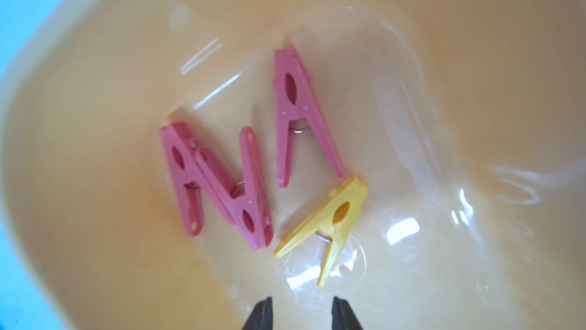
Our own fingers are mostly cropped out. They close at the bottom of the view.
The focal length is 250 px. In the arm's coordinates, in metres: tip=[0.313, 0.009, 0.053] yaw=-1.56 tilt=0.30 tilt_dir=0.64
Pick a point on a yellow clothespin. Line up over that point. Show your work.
Yellow clothespin: at (331, 218)
Going straight down, the gripper lands at: (317, 260)
Error right in the picture: about 0.007 m
Error up in the picture: about 0.025 m
Picture right, in the arm's axes = (cos(yaw), sin(yaw)) = (cos(-1.56), sin(-1.56)) = (0.011, -1.000)
Picture up, in the arm's axes = (-sin(yaw), cos(yaw)) = (1.000, 0.011)
Move = error right * picture right + error up * picture up = 0.007 * (0.011, -1.000) + 0.025 * (1.000, 0.011) = (0.025, -0.007) m
Goal = tip + move = (0.313, 0.009) + (0.025, -0.007) = (0.338, 0.002) m
Length of the move = sqrt(0.025^2 + (-0.007)^2) = 0.026 m
Lined up already (within 0.02 m)? 0.026 >= 0.02, so no
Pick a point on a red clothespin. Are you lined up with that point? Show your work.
Red clothespin: at (297, 104)
Going straight down, the gripper lands at: (317, 260)
Error right in the picture: about -0.008 m
Error up in the picture: about 0.074 m
Picture right, in the arm's axes = (cos(yaw), sin(yaw)) = (cos(-1.56), sin(-1.56)) = (0.011, -1.000)
Picture up, in the arm's axes = (-sin(yaw), cos(yaw)) = (1.000, 0.011)
Move = error right * picture right + error up * picture up = -0.008 * (0.011, -1.000) + 0.074 * (1.000, 0.011) = (0.074, 0.009) m
Goal = tip + move = (0.313, 0.009) + (0.074, 0.009) = (0.387, 0.018) m
Length of the move = sqrt(0.074^2 + 0.009^2) = 0.075 m
Lined up (within 0.02 m)? 0.075 >= 0.02, so no
